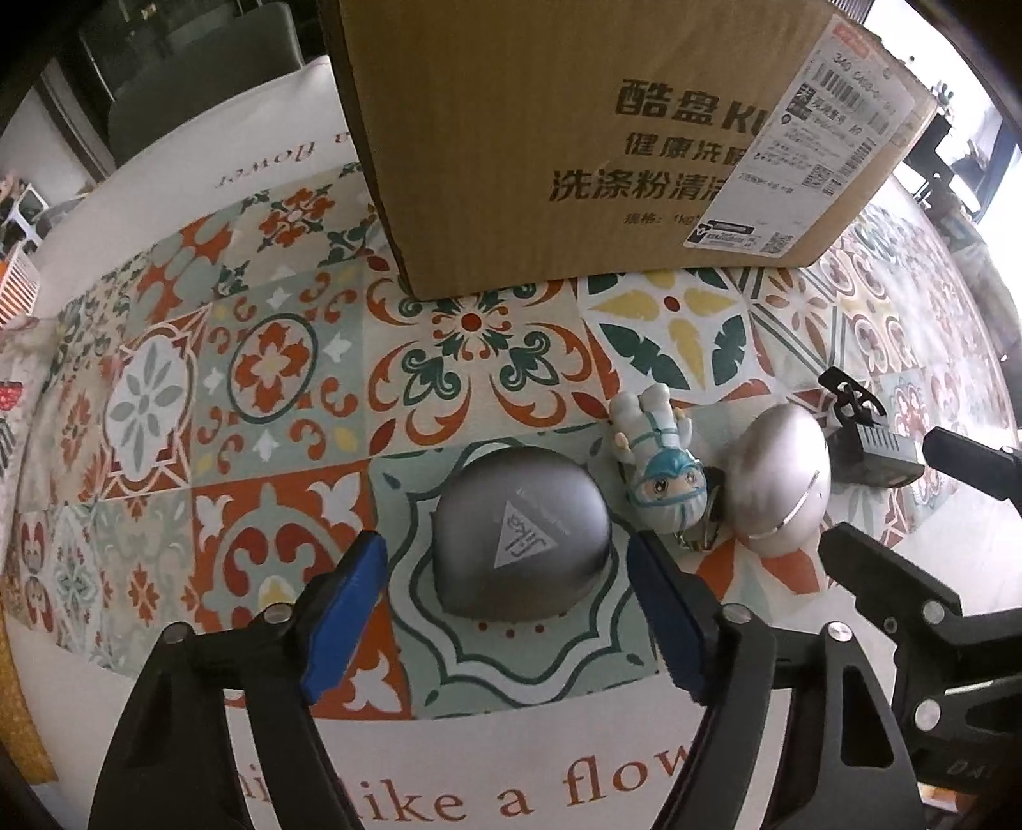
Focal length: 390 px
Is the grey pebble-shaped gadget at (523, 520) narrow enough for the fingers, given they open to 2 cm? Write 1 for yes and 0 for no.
0
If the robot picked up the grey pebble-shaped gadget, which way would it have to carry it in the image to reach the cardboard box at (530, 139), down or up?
up
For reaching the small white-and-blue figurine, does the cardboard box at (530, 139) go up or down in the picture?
down
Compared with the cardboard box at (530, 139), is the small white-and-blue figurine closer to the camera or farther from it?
farther
